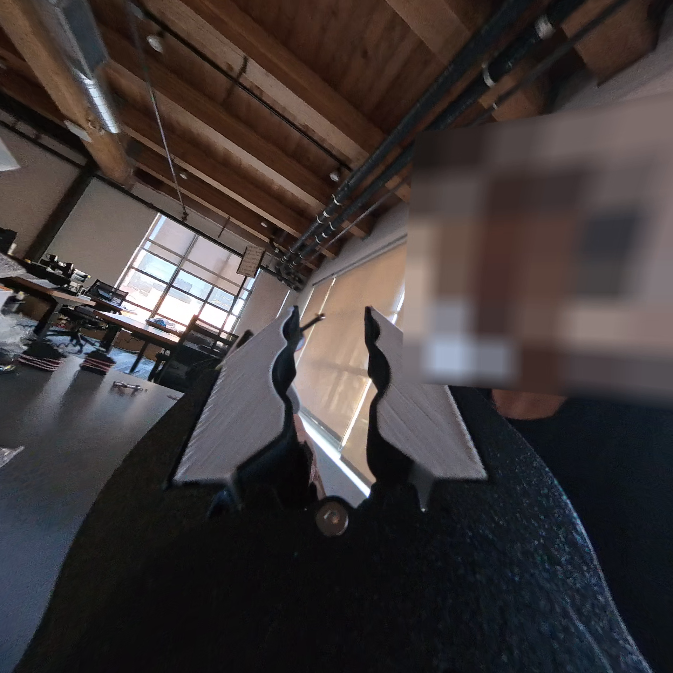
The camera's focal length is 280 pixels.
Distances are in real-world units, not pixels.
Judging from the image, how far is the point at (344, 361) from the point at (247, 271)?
1448 millimetres.
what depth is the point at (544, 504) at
58 millimetres.
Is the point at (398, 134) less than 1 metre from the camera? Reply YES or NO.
NO.
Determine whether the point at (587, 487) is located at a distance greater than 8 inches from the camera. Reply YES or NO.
YES.
